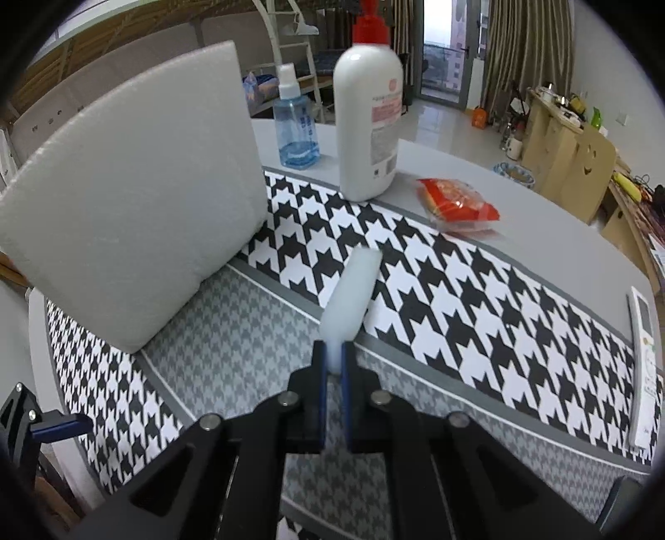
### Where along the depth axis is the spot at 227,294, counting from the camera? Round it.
Looks like 18 cm.

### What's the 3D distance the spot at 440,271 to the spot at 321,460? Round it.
I'd say 16 cm.

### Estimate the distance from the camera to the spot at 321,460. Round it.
It's 12 cm away.

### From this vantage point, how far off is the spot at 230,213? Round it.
The depth is 17 cm.

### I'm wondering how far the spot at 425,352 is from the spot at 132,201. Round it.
The distance is about 20 cm.

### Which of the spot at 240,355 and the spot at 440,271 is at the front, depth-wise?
The spot at 240,355 is closest.

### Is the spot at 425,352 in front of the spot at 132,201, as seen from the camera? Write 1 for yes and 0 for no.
0

